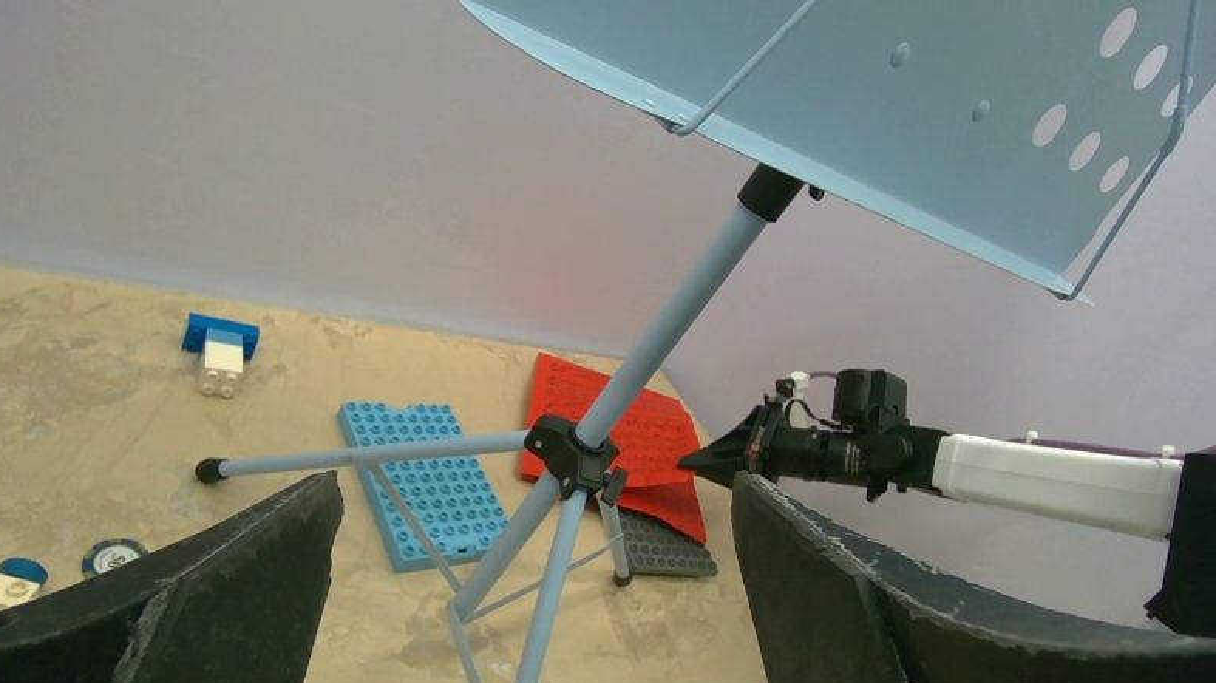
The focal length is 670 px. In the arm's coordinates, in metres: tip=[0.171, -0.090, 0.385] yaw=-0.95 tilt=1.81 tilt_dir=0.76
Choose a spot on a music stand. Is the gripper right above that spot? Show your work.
Music stand: at (977, 115)
Going straight down, the gripper lands: below the image
Error right in the image: about 0.144 m
Error up in the image: about 0.193 m
Image right, in the arm's axes = (cos(yaw), sin(yaw)) = (cos(-0.95), sin(-0.95)) = (0.582, -0.813)
Image up, in the arm's axes = (-sin(yaw), cos(yaw)) = (0.813, 0.582)
Move = error right * image right + error up * image up = 0.144 * (0.582, -0.813) + 0.193 * (0.813, 0.582) = (0.241, -0.005) m
New position = tip + move = (0.171, -0.090) + (0.241, -0.005) = (0.412, -0.095) m
Length of the move = sqrt(0.241^2 + (-0.005)^2) = 0.241 m
Lined up (within 0.02 m)? 0.241 >= 0.02, so no
